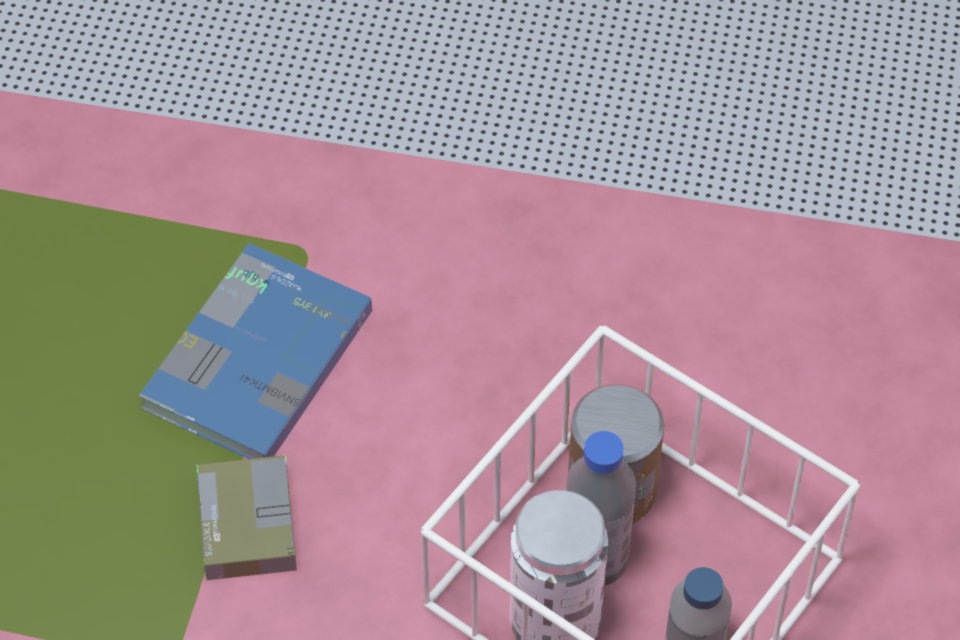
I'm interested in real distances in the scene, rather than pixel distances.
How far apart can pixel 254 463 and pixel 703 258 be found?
1.462 feet

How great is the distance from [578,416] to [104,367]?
1.414ft

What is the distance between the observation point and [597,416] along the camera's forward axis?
1.980 meters

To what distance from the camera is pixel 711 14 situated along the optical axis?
3440mm

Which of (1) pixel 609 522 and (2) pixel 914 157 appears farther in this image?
(2) pixel 914 157

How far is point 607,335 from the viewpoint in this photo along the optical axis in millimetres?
2009

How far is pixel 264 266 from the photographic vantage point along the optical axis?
2171 mm

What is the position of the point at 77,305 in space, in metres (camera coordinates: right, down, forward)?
(-0.350, -0.013, 2.173)

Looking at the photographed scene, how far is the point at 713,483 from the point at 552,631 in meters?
0.216

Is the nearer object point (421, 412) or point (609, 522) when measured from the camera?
point (609, 522)

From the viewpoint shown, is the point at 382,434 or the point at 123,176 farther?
the point at 123,176

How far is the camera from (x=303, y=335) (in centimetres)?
213.1

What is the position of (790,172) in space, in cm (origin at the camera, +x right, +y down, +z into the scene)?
(40.9, -19.4, 328.5)

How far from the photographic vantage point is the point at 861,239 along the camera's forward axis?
7.265 feet

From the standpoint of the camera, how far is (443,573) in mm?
2025

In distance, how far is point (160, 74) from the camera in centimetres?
337.8

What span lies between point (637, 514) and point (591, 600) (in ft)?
0.460
